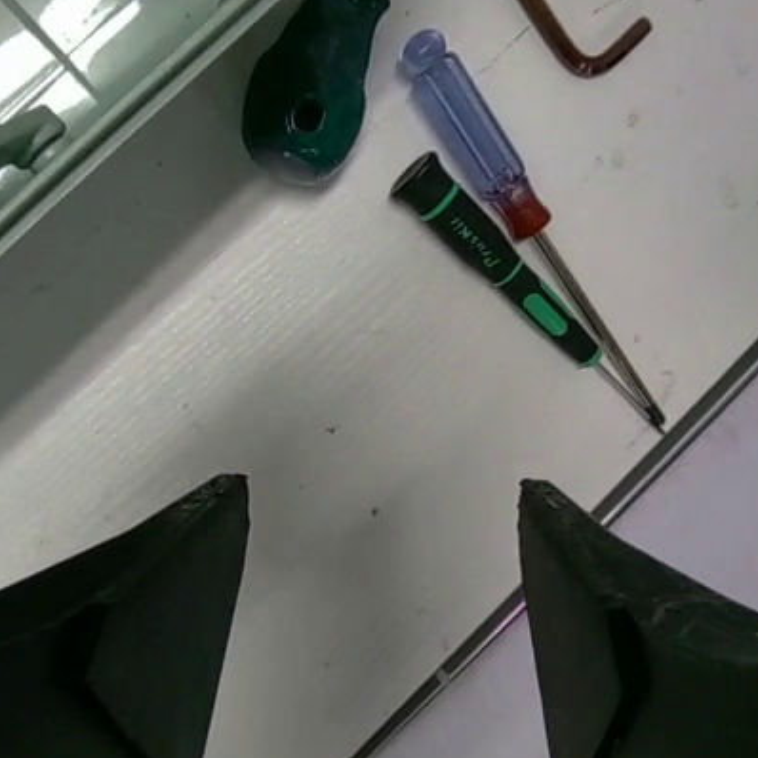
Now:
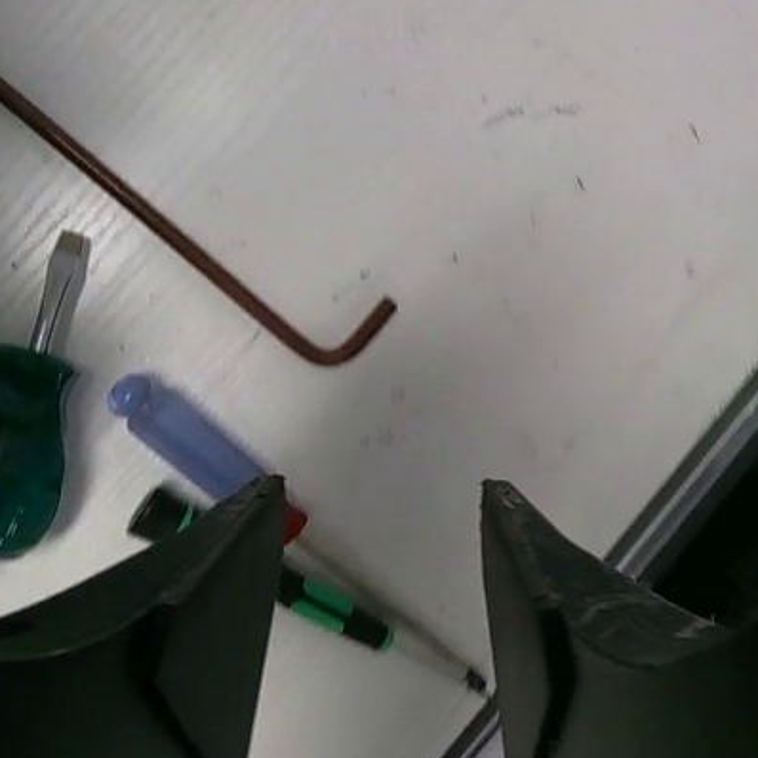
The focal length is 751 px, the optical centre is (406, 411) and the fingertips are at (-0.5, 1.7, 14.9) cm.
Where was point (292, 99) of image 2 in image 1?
out of view
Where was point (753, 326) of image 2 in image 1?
out of view
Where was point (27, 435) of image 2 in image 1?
[348, 50]
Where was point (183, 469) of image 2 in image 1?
[448, 143]
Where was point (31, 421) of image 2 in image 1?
[356, 32]
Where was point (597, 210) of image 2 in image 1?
out of view
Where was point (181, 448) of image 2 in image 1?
[452, 120]
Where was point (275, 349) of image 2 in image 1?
[540, 47]
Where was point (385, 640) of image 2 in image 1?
[591, 358]
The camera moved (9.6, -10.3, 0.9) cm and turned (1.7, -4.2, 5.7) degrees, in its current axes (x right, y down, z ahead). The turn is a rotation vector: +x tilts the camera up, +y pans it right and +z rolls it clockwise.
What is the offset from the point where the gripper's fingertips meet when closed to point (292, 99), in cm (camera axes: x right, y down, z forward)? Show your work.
Match in image 1: out of view, so can't triangulate
Depth ≈ 23.9 cm
Right of the camera = (x - centre x) · depth / focal length = (292 - 406) · 23.9 / 751 = -3.6 cm
Down from the camera = (y - centre y) · depth / focal length = (99 - 411) · 23.9 / 751 = -9.9 cm
From the fingertips = (right, down, depth) - fingertips = (-3.6, -9.9, 23.9) - (-0.5, 1.7, 14.9) = (-3.1, -11.6, 9.0) cm
If I closed now, would that point be between the fingertips? no
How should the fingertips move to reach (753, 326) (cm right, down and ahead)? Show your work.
Match in image 1: out of view, so can't triangulate
Depth ≈ 29.6 cm
Right of the camera = (x - centre x) · depth / focal length = (753 - 406) · 29.6 / 751 = 13.7 cm
Down from the camera = (y - centre y) · depth / focal length = (326 - 411) · 29.6 / 751 = -3.4 cm
From the fingertips = (right, down, depth) - fingertips = (13.7, -3.4, 29.6) - (-0.5, 1.7, 14.9) = (14.2, -5.1, 14.7) cm
If I closed now, would that point be between the fingertips? no
